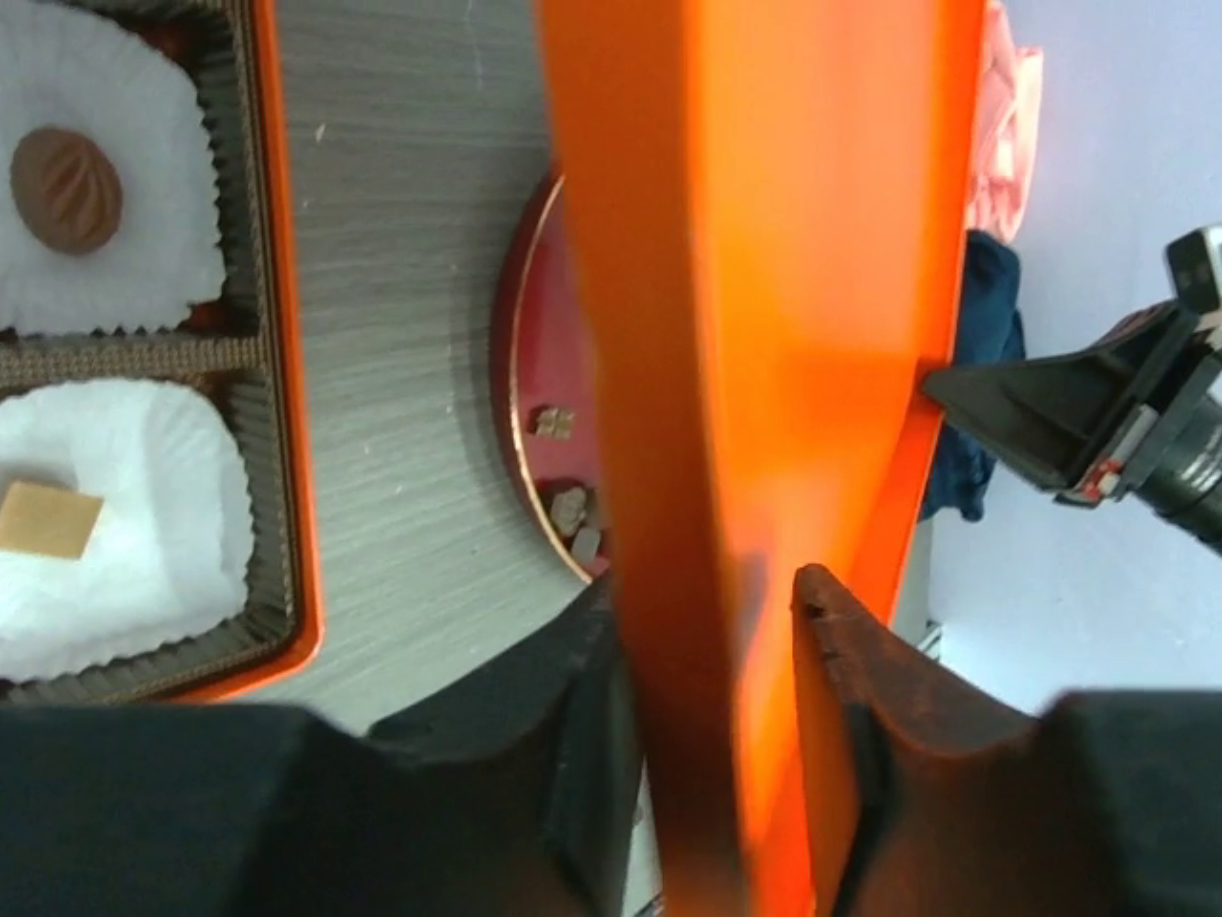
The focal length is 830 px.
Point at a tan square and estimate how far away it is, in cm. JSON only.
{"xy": [42, 524], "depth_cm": 24.5}
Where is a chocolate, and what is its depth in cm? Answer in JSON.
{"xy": [65, 176], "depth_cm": 23.9}
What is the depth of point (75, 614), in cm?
26.5
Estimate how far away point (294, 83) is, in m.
0.302
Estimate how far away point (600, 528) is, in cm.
45.7
